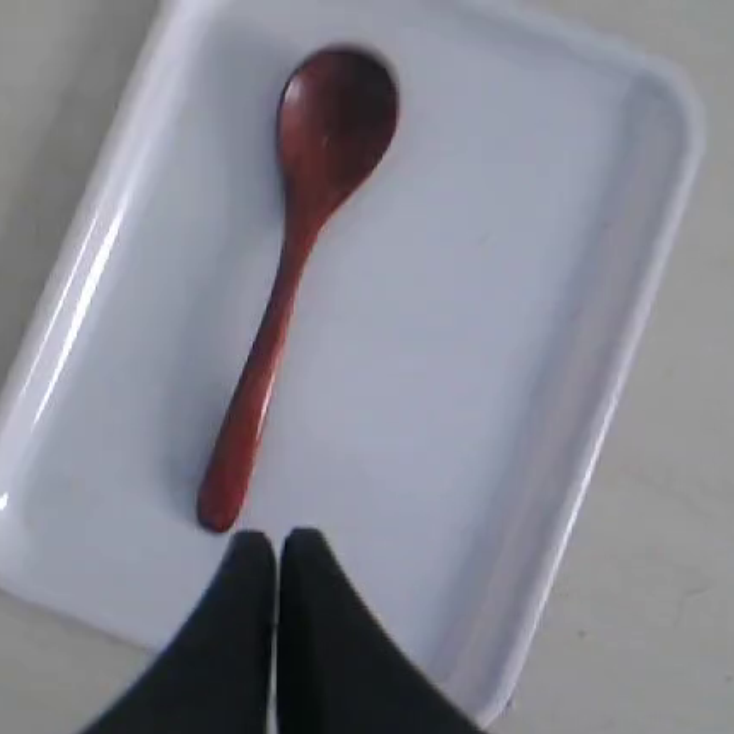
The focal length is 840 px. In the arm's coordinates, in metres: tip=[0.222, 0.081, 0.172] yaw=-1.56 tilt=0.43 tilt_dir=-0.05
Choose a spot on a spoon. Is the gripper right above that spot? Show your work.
Spoon: pixel (342, 101)
Where the gripper would land: (260, 501)
Error right in the picture ≈ 0.026 m
Error up in the picture ≈ 0.143 m
Picture right, in the arm's axes = (cos(yaw), sin(yaw)) = (cos(-1.56), sin(-1.56)) = (0.011, -1.000)
Picture up, in the arm's axes = (-sin(yaw), cos(yaw)) = (1.000, 0.011)
Move = error right · picture right + error up · picture up = 0.026 · (0.011, -1.000) + 0.143 · (1.000, 0.011) = (0.143, -0.024) m
Goal = tip + move = (0.222, 0.081) + (0.143, -0.024) = (0.365, 0.057) m
Distance to move = √(0.143² + (-0.024)²) = 0.145 m
Lined up (within 0.02 m)? 0.145 ≥ 0.02, so no
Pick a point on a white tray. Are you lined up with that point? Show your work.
White tray: pixel (478, 291)
Where the gripper would land: (260, 501)
Error right in the picture ≈ 0.078 m
Error up in the picture ≈ 0.078 m
Picture right, in the arm's axes = (cos(yaw), sin(yaw)) = (cos(-1.56), sin(-1.56)) = (0.011, -1.000)
Picture up, in the arm's axes = (-sin(yaw), cos(yaw)) = (1.000, 0.011)
Move = error right · picture right + error up · picture up = 0.078 · (0.011, -1.000) + 0.078 · (1.000, 0.011) = (0.079, -0.077) m
Goal = tip + move = (0.222, 0.081) + (0.079, -0.077) = (0.301, 0.004) m
Distance to move = √(0.079² + (-0.077)²) = 0.110 m
Lined up (within 0.02 m)? 0.110 ≥ 0.02, so no
